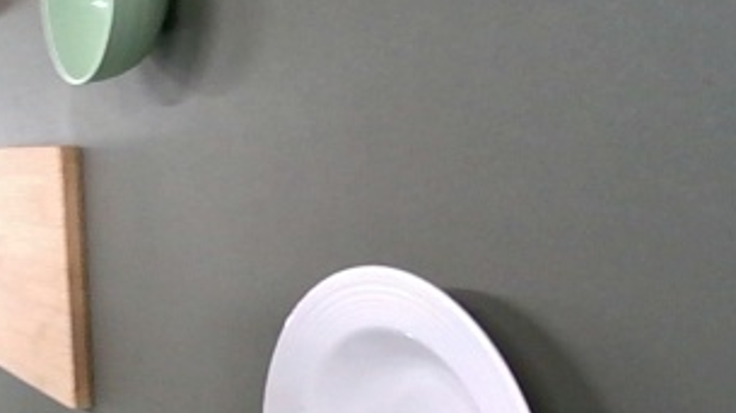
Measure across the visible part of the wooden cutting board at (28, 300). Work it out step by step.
Physical span ≈ 23.3 cm
Edges: (21, 147), (33, 384)
Span in the image = √((33 - 21)² + (384 - 147)²) = 237 px
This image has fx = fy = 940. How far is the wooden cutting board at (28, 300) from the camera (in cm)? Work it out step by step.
Distance = focal length · physical span / span in the image = 940 · 23.3 / 237 = 92.4 cm
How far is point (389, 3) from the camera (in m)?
0.453
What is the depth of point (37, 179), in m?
0.867
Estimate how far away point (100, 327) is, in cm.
80.9
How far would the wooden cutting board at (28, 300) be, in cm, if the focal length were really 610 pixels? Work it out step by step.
Distance = focal length · physical span / span in the image = 610 · 23.3 / 237 = 60.0 cm
